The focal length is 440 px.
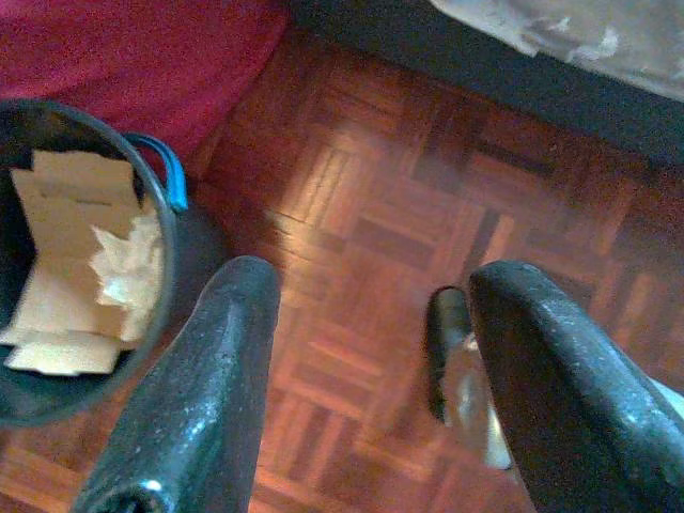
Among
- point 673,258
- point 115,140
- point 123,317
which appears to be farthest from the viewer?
point 673,258

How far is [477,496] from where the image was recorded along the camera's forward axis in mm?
652

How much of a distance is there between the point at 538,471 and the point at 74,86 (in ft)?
1.694

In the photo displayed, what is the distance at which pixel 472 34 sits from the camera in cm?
51.8

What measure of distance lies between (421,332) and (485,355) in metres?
0.578

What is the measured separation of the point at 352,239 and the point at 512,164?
274 millimetres

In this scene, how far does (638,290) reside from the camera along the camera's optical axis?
2.148ft

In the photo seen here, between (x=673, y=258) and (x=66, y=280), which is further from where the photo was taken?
(x=673, y=258)

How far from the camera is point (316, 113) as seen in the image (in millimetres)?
674

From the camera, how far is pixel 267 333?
0.085m

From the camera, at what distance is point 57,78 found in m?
0.419

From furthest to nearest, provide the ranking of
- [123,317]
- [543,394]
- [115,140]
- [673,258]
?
[673,258], [123,317], [115,140], [543,394]

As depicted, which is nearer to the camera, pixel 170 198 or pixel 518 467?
pixel 518 467

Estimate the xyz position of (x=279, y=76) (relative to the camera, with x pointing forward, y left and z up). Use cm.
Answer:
(67.6, 9.4, 28.4)

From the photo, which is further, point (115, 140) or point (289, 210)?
point (289, 210)

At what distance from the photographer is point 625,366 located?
6.1 cm

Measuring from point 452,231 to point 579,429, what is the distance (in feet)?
2.044

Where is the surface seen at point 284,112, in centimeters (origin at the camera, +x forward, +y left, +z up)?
(67.6, 8.6, 22.6)

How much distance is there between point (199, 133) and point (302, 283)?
0.884 feet

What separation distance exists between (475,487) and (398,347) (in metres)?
0.243

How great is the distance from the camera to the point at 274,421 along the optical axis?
0.671 metres

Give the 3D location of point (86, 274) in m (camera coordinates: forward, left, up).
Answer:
(0.543, 0.319, -0.021)

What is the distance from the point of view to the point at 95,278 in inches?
21.40
